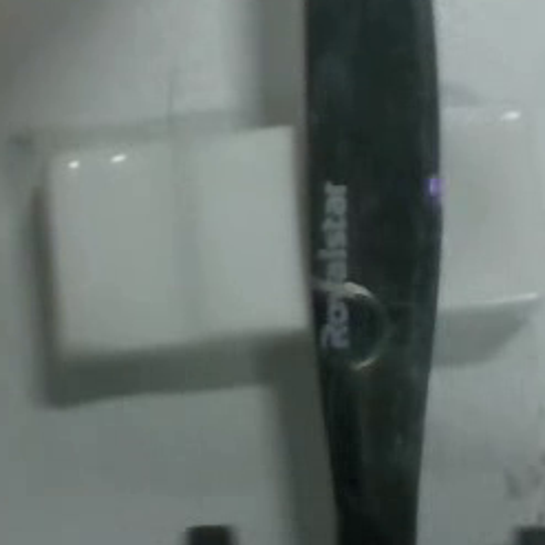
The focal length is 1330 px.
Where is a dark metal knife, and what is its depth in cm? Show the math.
Position in the image: (373, 84)
Edge pixels: (313, 311), (434, 308)
Size in the image = √((434 - 313)² + (311 - 308)²) = 121 px
Physical size ≈ 1.7 cm
Distance = focal length · physical size / size in the image = 1330 · 1.7 / 121 = 18.7 cm
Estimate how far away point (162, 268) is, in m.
0.194
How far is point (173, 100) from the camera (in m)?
0.207
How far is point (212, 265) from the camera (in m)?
0.194
